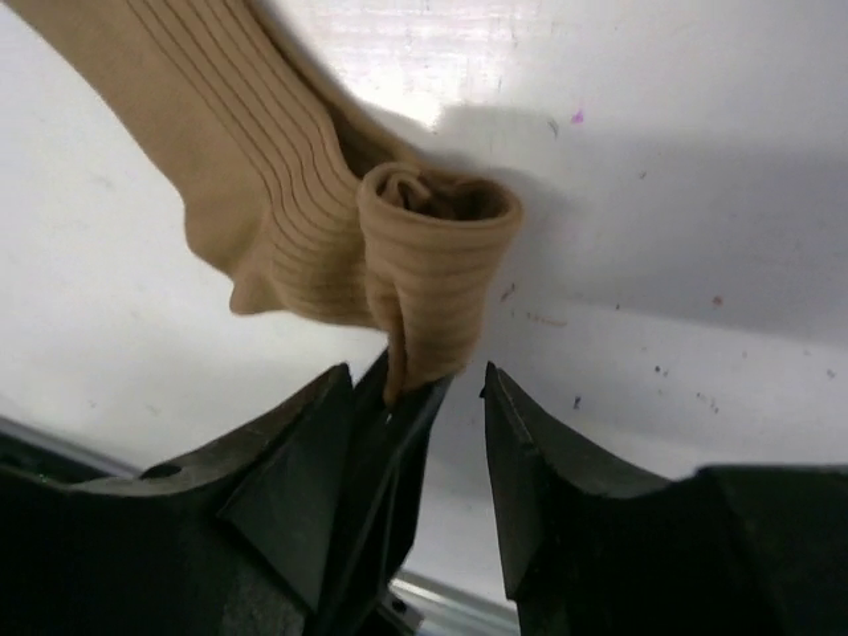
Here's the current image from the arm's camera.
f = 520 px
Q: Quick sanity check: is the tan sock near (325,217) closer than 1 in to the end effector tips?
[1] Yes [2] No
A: [2]
